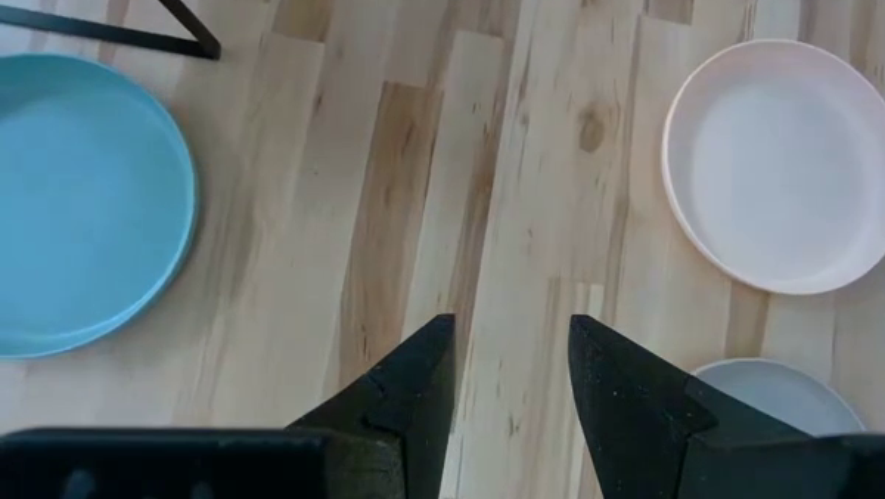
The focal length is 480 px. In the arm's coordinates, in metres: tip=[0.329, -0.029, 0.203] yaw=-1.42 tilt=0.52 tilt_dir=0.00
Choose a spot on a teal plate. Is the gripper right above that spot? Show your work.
Teal plate: pixel (96, 166)
Going straight down, the gripper lands at: (464, 335)
Gap right in the picture ≈ -0.240 m
Gap up in the picture ≈ 0.108 m
Picture right, in the arm's axes = (cos(yaw), sin(yaw)) = (cos(-1.42), sin(-1.42)) = (0.150, -0.989)
Picture up, in the arm's axes = (-sin(yaw), cos(yaw)) = (0.989, 0.150)
Move = gap right · picture right + gap up · picture up = -0.240 · (0.150, -0.989) + 0.108 · (0.989, 0.150) = (0.071, 0.254) m
Target = tip + move = (0.329, -0.029) + (0.071, 0.254) = (0.400, 0.225) m
Distance to move = √(0.071² + 0.254²) = 0.264 m
Lined up (within 0.02 m)? 0.264 ≥ 0.02, so no
